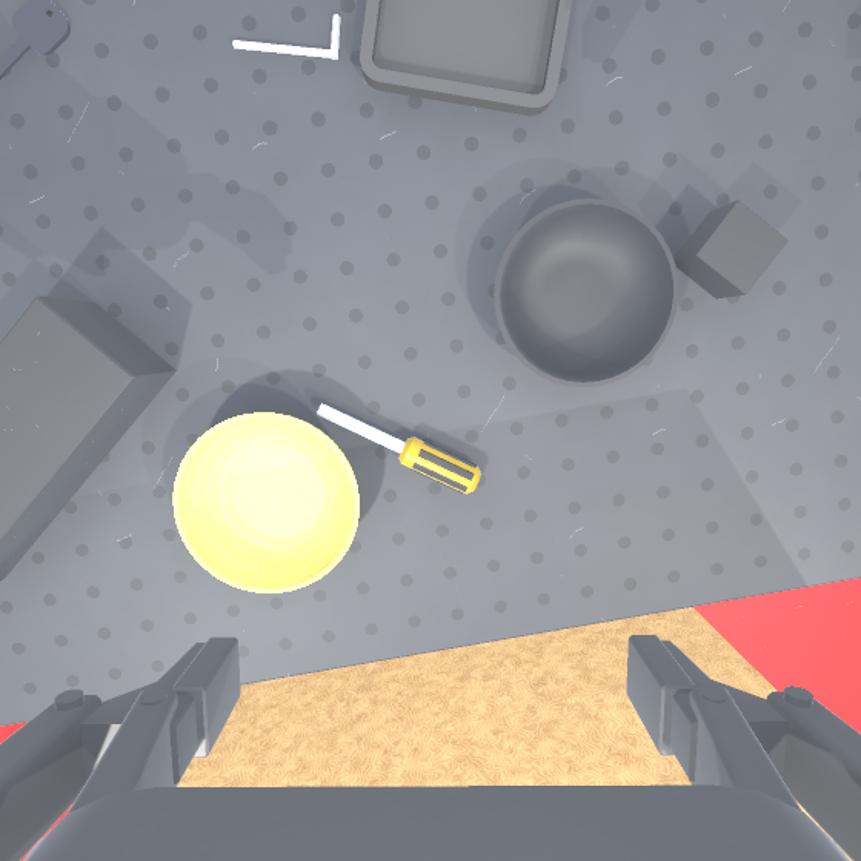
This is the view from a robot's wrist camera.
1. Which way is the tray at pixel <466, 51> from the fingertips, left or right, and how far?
right 0.020m
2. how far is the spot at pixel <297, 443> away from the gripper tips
0.275m
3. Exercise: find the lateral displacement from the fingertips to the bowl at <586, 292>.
right 0.096m
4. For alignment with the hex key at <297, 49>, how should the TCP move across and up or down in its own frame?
left 0.079m, then up 0.240m
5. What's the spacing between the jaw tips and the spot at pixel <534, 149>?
0.334m
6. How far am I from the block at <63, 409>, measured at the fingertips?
0.288m
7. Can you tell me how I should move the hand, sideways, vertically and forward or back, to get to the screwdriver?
left 0.010m, then up 0.002m, then forward 0.251m
